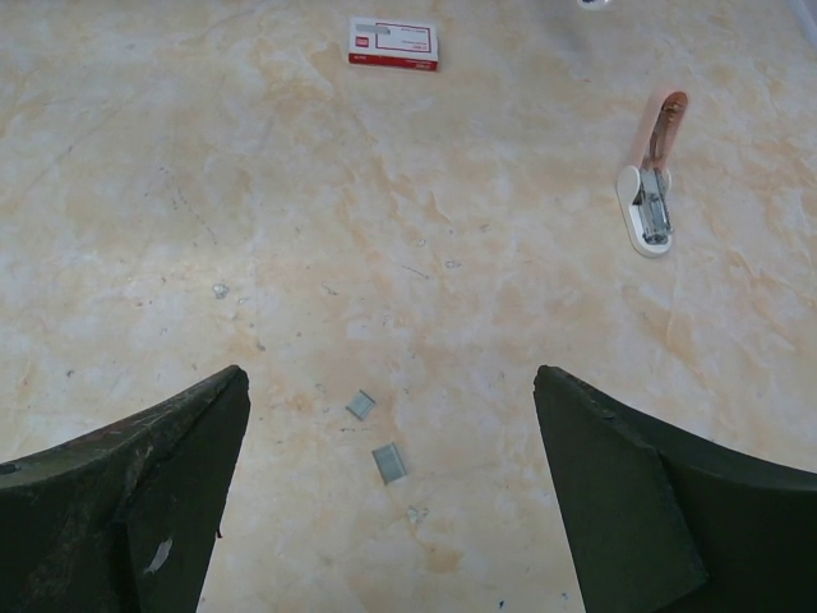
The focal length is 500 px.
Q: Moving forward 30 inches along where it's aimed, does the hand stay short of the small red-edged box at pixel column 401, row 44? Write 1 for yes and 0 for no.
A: 0
